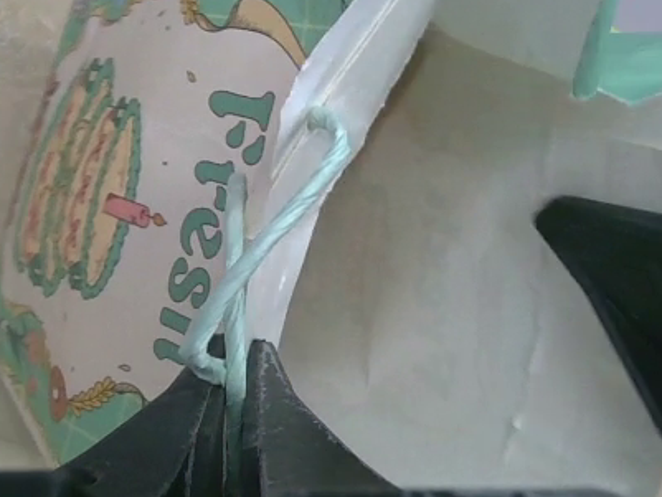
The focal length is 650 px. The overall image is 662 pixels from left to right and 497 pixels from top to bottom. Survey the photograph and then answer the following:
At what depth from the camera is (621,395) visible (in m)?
0.202

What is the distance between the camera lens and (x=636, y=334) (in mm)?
192

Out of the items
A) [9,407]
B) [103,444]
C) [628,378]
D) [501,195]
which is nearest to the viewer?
[103,444]

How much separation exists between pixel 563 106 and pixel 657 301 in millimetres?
66

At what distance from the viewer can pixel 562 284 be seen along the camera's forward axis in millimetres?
213

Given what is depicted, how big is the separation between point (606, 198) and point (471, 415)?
0.086 m

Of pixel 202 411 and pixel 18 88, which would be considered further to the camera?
pixel 18 88

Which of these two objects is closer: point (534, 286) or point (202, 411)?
point (202, 411)

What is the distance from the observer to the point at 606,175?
0.203 m

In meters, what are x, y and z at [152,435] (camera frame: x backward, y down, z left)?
(-0.087, 0.026, 0.025)

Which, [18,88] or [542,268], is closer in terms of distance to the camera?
[542,268]

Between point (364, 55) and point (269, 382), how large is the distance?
6.8cm

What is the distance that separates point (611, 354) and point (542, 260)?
36mm

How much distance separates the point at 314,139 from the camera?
12.5cm

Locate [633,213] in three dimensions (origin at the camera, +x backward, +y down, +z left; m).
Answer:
(-0.187, -0.010, -0.084)

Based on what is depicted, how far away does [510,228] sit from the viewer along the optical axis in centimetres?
22.3

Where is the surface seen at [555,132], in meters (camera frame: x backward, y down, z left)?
(-0.210, -0.037, -0.071)

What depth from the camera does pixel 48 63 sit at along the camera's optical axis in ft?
1.221

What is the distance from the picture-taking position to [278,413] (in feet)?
0.317

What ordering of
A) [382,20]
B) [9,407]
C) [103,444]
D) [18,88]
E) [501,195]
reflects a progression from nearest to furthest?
[103,444]
[382,20]
[501,195]
[9,407]
[18,88]

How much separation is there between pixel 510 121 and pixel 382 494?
0.198 metres

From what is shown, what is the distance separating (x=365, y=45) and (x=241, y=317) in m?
0.060

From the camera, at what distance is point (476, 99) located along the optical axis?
0.219 meters
